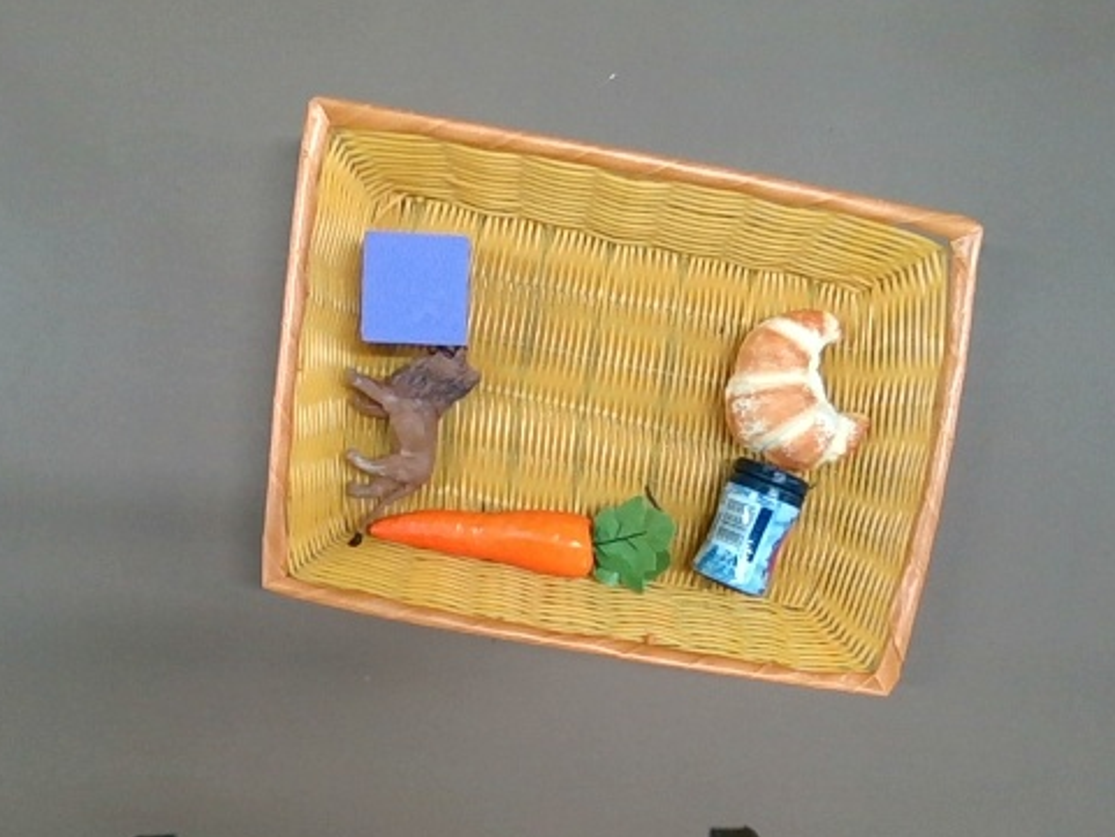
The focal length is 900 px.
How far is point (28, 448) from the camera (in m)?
0.580
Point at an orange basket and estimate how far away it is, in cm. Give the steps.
Position in the image: (321, 379)
Opposite edges: (281, 344), (944, 465)
Size in the image = √((944 - 281)² + (465 - 344)²) = 674 px
True size ≈ 39.2 cm
Distance from the camera = focal length · true size / size in the image = 900 · 39.2 / 674 = 52.3 cm
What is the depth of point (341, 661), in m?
0.600
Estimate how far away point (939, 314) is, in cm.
52.4
